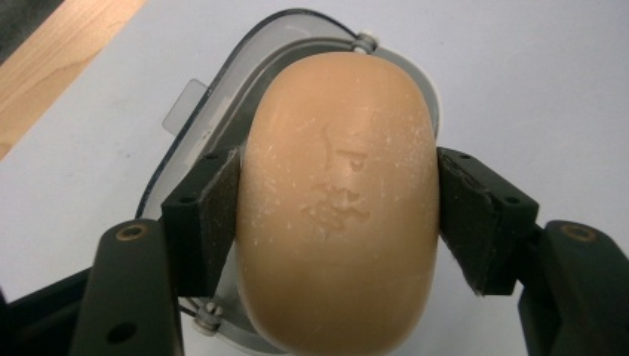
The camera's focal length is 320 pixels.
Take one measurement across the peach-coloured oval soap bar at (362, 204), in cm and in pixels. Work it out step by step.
Actual span ≈ 5.7 cm
Endpoints: (239, 199), (438, 208)
Apparent span = √((438 − 239)² + (208 − 199)²) = 199 px
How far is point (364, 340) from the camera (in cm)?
8.2
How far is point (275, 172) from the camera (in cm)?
8.6
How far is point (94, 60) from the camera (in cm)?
19.0
